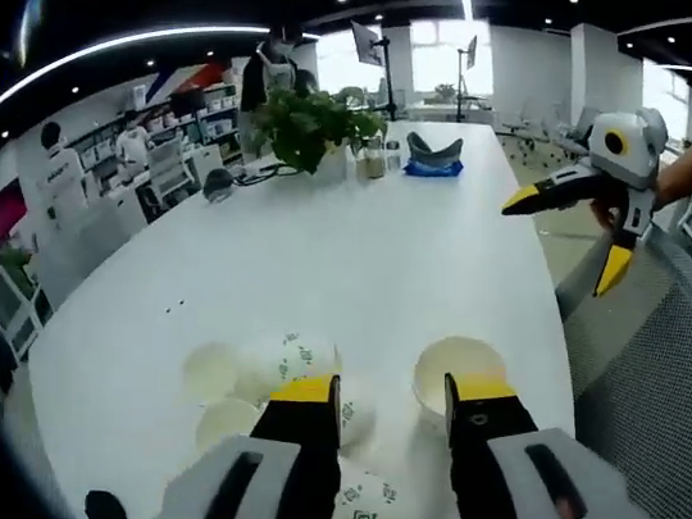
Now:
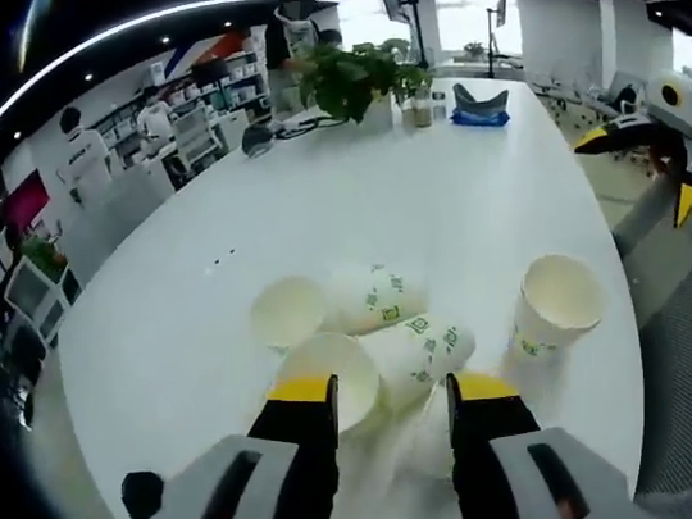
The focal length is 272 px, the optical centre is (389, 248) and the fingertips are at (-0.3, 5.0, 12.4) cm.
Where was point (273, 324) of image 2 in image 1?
[197, 384]
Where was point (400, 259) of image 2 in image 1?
[329, 326]
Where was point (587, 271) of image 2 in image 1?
[493, 352]
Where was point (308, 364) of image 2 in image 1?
[222, 424]
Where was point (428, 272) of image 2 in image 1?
[351, 340]
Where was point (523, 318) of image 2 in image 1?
[417, 399]
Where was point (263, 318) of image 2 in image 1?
[193, 376]
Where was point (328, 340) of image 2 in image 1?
[235, 406]
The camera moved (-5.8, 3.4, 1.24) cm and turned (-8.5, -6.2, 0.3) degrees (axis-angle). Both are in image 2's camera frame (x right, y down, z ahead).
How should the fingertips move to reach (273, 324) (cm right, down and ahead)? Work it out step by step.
In image 1: (197, 384)
Lens distortion: too large to triangulate
Estimated depth ≈ 19.3 cm
Right of the camera ≈ -9.0 cm
Down from the camera ≈ 6.0 cm
From the fingertips = (right, down, depth) - fingertips = (-9.0, 6.0, 19.3) - (-0.3, 5.0, 12.4) = (-8.7, 1.0, 6.9) cm
Would closing now pinch that exact spot? no
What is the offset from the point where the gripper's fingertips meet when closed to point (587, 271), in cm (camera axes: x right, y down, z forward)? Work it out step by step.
In image 1: (493, 352)
Lens distortion: too large to triangulate
Estimated depth ≈ 17.9 cm
Right of the camera ≈ 16.2 cm
Down from the camera ≈ 1.9 cm
From the fingertips = (right, down, depth) - fingertips = (16.2, 1.9, 17.9) - (-0.3, 5.0, 12.4) = (16.5, -3.1, 5.5) cm
Would closing now pinch that exact spot? no
